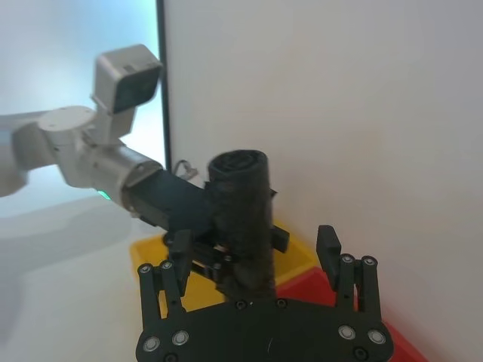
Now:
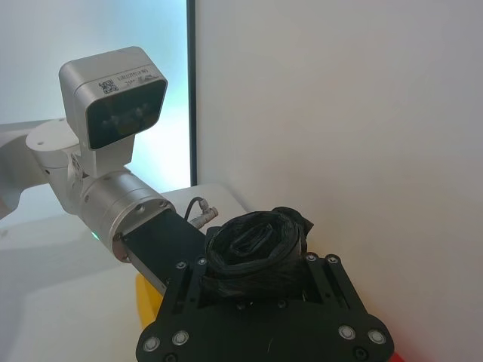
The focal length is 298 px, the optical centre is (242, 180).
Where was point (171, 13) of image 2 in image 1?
[141, 18]
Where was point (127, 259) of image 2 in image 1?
[131, 208]
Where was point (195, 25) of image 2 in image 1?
[163, 28]
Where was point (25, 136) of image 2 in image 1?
[35, 122]
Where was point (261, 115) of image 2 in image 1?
[228, 106]
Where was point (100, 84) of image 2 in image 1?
[124, 67]
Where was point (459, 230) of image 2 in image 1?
[380, 177]
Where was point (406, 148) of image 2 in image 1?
[341, 120]
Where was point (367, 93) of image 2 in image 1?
[310, 80]
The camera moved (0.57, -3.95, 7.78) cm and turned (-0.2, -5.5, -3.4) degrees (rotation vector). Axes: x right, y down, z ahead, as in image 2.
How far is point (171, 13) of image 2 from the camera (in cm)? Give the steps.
Same point in image 1: (141, 18)
Lens distortion: small
Without the rotation = (141, 18) rotated by (0.2, 5.5, 3.4) degrees = (181, 16)
Parallax in x = 181 - 171 = 10 px
Pixels from centre = 181 - 242 = -61 px
Depth = (focal length * move right - pixels from centre * move ahead) / parallax = (298 * 0.57 - (-61) * 7.78) / 10 = (169.86 - (-474.58)) / 10 = 644.44 / 10 = 64.4 cm
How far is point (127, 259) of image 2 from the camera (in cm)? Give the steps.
Same point in image 1: (131, 208)
Lens distortion: small
Without the rotation = (131, 208) rotated by (0.2, 5.5, 3.4) degrees = (161, 201)
Parallax in y = 201 - 259 = -58 px
Pixels from centre = 201 - 180 = 21 px
Depth = (focal length * move down - pixels from centre * move ahead) / parallax = (298 * (-3.95) - 21 * 7.78) / (-58) = (-1177.1 - 163.38) / (-58) = -1340.48 / (-58) = 23.1 cm
